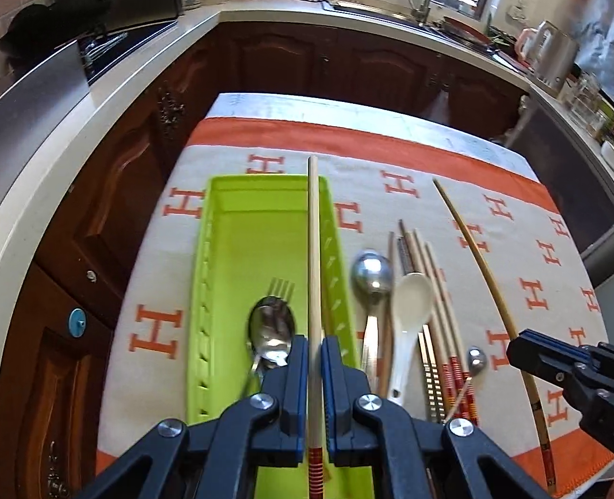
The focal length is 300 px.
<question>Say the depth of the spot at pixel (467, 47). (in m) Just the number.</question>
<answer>0.761</answer>
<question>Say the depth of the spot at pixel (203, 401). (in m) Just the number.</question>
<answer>0.180</answer>
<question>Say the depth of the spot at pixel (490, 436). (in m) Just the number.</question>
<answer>0.198</answer>
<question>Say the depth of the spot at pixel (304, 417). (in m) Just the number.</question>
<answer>0.072</answer>
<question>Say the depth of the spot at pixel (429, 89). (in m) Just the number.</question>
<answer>0.834</answer>
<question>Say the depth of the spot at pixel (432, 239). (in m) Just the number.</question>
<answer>0.323</answer>
